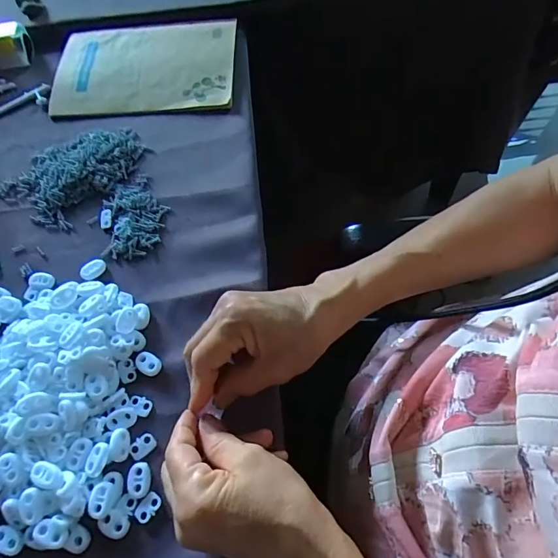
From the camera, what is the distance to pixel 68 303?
359mm

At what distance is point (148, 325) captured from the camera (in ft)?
1.15

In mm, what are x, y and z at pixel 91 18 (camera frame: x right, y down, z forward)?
(-241, -334, 550)

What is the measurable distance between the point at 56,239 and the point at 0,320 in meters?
0.09

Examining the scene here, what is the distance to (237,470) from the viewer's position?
24.2 centimetres

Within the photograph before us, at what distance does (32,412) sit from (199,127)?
31.6 centimetres

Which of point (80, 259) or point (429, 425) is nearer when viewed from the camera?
point (429, 425)

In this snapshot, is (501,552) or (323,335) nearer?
(501,552)

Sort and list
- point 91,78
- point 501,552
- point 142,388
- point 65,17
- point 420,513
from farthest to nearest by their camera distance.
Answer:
point 65,17 > point 91,78 > point 142,388 > point 420,513 > point 501,552

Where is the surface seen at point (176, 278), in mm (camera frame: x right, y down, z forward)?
(-89, -1, 372)

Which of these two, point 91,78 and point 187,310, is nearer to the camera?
point 187,310

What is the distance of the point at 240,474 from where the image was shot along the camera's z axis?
0.24m

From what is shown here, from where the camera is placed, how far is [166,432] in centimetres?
31.2

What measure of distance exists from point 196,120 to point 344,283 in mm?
277

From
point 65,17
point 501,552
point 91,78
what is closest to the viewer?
point 501,552

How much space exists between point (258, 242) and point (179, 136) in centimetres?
16.5

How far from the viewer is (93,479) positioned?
11.67 inches

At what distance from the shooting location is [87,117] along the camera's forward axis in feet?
1.56

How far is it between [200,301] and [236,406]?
96 millimetres

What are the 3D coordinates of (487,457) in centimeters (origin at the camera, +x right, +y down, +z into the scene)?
(10.3, 8.8, 21.3)

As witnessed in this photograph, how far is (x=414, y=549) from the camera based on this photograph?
0.24m

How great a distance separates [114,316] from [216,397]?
0.11 m

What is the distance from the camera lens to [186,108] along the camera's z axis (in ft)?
1.56
